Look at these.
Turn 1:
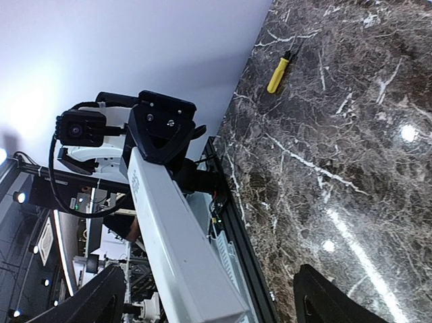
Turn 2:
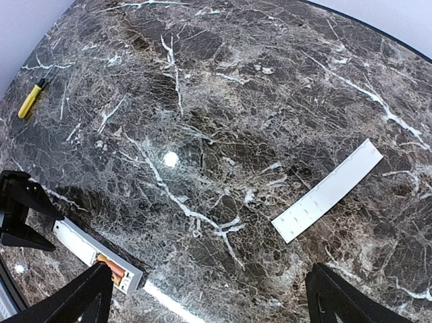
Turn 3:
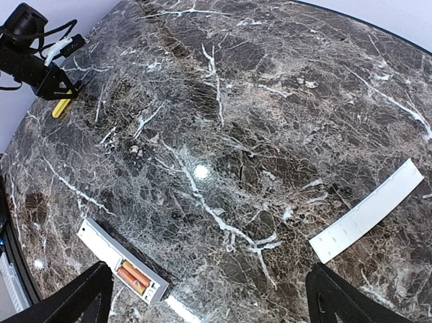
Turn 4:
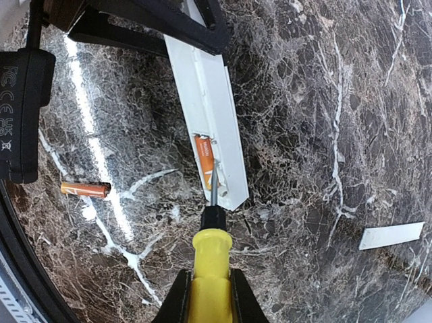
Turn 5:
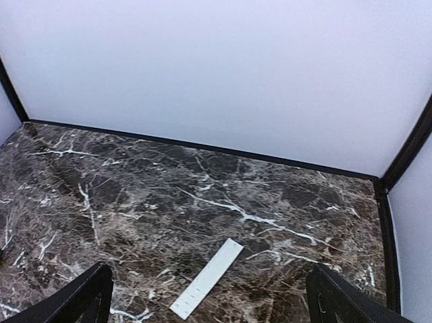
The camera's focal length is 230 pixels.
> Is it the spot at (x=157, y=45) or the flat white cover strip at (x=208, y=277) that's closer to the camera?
the flat white cover strip at (x=208, y=277)
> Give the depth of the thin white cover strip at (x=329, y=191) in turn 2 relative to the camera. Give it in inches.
8.8in
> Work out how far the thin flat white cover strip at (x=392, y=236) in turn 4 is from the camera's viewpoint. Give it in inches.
9.2in
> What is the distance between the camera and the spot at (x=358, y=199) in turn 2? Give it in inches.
8.4in
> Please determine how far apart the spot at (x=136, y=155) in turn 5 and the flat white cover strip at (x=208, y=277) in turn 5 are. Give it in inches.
12.5in
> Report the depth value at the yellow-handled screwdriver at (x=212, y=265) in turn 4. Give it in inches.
3.4in
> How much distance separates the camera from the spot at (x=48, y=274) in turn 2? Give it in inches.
11.0in
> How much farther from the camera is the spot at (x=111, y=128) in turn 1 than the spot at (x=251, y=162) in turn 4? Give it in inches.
1.5in
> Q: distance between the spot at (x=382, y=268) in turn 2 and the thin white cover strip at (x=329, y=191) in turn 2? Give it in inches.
4.4in
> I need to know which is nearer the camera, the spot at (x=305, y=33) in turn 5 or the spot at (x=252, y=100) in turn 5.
the spot at (x=305, y=33) in turn 5
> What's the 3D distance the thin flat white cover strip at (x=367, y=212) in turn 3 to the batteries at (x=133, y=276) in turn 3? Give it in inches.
10.3in
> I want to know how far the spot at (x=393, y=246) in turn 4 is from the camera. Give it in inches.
9.6in
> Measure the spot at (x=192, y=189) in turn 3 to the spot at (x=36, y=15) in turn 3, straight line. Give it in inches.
15.5in
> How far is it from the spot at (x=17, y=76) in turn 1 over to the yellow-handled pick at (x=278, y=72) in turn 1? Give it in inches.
30.6in
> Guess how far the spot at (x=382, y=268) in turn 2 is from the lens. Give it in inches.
7.3in
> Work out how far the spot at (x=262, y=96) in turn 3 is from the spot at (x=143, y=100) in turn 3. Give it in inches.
7.4in
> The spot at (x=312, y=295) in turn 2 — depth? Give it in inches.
3.4in
